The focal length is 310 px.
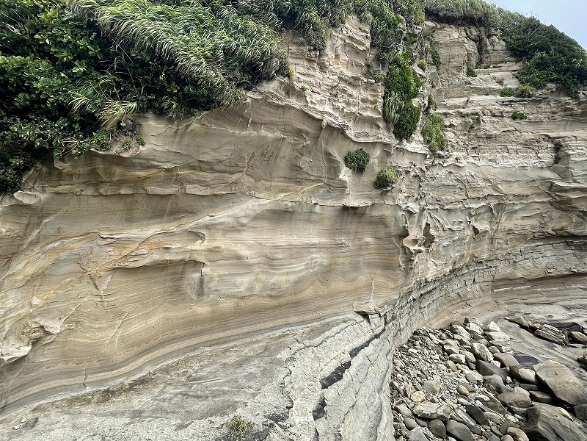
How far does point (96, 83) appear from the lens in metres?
5.17

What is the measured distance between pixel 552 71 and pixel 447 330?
14.9 meters

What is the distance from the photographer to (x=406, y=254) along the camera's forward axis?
1064 centimetres

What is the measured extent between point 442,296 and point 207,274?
11965 millimetres

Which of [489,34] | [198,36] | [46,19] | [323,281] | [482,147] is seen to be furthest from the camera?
[489,34]

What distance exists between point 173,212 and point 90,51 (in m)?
3.05

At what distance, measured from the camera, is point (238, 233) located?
7.09 meters

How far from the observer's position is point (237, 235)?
7.07 m

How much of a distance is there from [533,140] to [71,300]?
65.9 ft

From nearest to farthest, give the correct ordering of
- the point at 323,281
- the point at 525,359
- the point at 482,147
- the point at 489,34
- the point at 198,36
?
1. the point at 198,36
2. the point at 323,281
3. the point at 525,359
4. the point at 482,147
5. the point at 489,34

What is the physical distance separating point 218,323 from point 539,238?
18.1 m

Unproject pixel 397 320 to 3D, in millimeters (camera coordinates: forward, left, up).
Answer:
(10914, -3644, -3489)

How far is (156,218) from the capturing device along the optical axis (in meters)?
6.17

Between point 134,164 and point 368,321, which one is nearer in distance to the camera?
point 134,164

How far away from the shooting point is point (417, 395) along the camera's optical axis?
8719 mm

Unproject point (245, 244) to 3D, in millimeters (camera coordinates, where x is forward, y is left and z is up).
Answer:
(7184, 1110, -551)

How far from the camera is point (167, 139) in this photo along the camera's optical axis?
5.88 meters

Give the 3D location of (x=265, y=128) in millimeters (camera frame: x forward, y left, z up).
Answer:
(7207, 655, 2117)

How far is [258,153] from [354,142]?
10.6 feet

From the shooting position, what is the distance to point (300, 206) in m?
8.03

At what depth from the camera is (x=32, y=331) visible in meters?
4.78

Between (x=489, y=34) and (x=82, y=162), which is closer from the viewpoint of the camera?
(x=82, y=162)

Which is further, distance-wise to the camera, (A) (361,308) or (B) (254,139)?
(A) (361,308)
